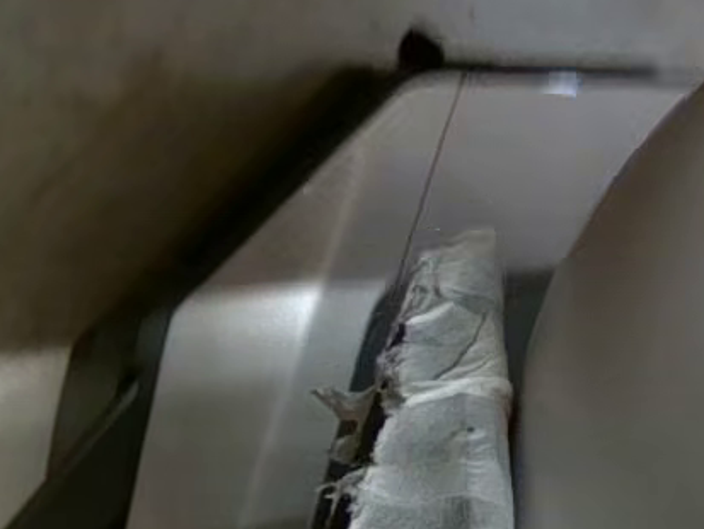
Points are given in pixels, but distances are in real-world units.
Point (0, 91) lies at a distance from point (365, 156) of about 272 millimetres.
Point (379, 106) lies at roughly 493 millimetres from the camera.
The camera is separated from point (46, 217) by 681 millimetres.
By my estimate, point (253, 38) is 709 millimetres from the camera.
A straight line from point (297, 325) to point (46, 217) would be 252 millimetres long.
From where the picture was taken, point (534, 52) is about 784 millimetres away.
